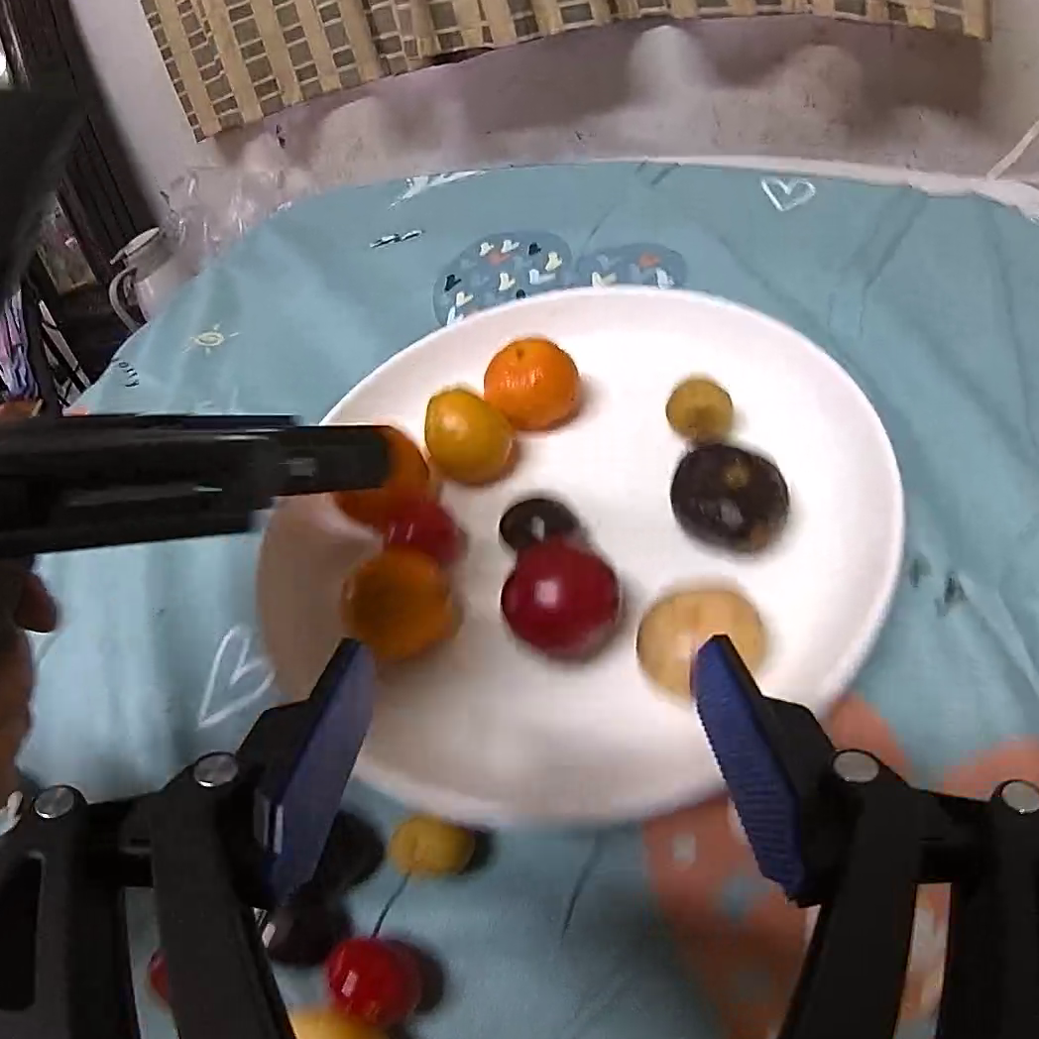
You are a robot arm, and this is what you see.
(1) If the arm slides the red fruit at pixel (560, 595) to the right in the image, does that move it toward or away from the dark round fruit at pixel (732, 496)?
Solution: toward
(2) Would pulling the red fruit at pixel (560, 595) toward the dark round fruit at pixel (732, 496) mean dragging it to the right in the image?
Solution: yes
